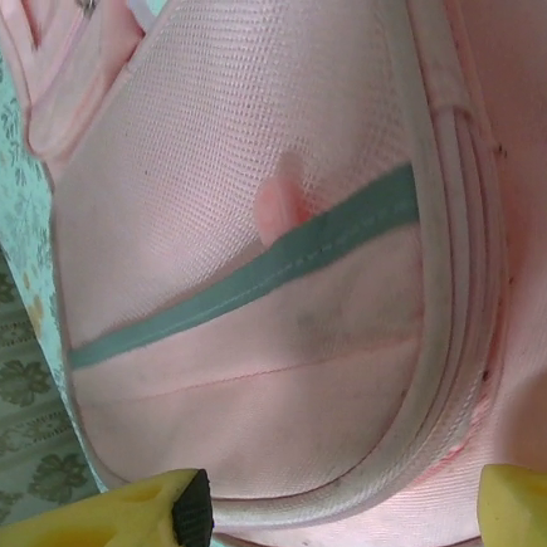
Are the fingers to the left of the bag located at (396, 248)? (Y/N)
Answer:
Y
Advancing 3.5 cm: do the gripper fingertips stop short of the bag located at (396, 248)? (Y/N)
Answer:
N
i want the grey-green strip located at (385, 206) where the bag located at (396, 248) is. how far left/right, up/down and forward/back in camera terms? (Unit: centimetres)
Answer:
0.2 cm right; 0.8 cm down; 0.0 cm back
